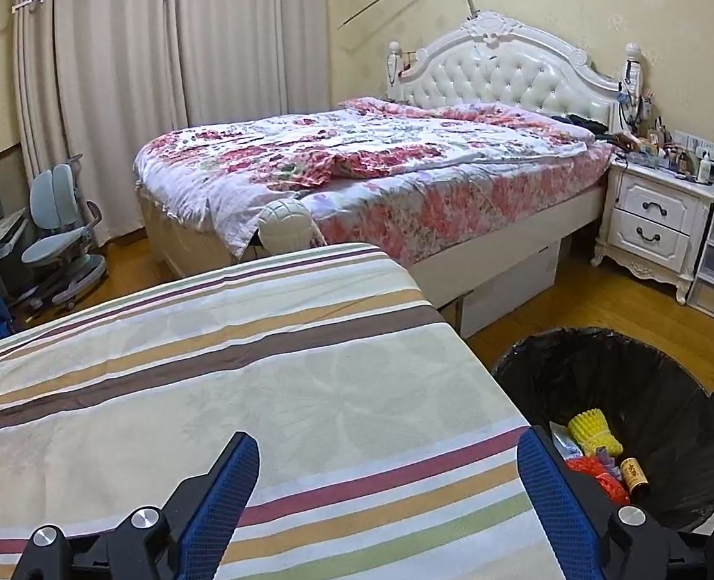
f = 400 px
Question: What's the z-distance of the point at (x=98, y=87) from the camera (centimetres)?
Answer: The point at (x=98, y=87) sits about 198.7 centimetres away.

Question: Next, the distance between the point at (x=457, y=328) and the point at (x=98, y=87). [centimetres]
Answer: Roughly 271.0 centimetres.

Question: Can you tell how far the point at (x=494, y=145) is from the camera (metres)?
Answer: Depth: 1.130 metres.

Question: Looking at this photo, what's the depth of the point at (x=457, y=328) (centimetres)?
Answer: Somewhere near 124.6 centimetres.

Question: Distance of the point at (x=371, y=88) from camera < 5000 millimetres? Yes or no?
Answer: yes

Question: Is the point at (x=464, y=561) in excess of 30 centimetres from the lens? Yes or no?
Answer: no

